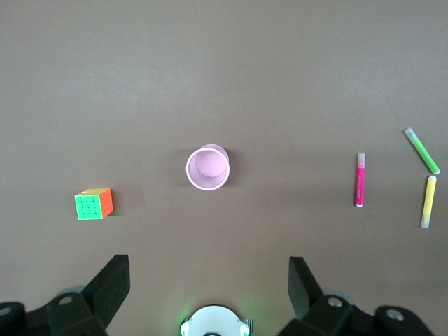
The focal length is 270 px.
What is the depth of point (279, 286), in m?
0.717
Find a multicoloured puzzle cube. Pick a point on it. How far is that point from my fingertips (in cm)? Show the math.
Where the fingertips would meet: pixel (208, 273), depth ≈ 16.4 cm
Multicoloured puzzle cube: pixel (94, 202), depth ≈ 62.3 cm
Ahead = object depth − fingertip depth = 62.3 − 16.4 = 45.9 cm
Right of the fingertips ≈ -29.4 cm
Down from the fingertips ≈ 1.1 cm
Distance = √(ahead² + right² + down²) = √(45.9² + (-29.4)² + 1.1²) = 54.5 cm
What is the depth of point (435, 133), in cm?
62.7
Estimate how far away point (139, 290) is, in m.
0.731
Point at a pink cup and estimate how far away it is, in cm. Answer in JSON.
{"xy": [207, 164], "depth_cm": 64.7}
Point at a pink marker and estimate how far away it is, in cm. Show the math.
Position in the image: (361, 155)
Opposite edges: (359, 206), (361, 153)
Span in the image = √((361 − 359)² + (206 − 153)²) = 53 px
Physical span ≈ 13.1 cm
Depth = focal length × physical span ÷ span in the image = 270 × 13.1 ÷ 53 = 66.7 cm
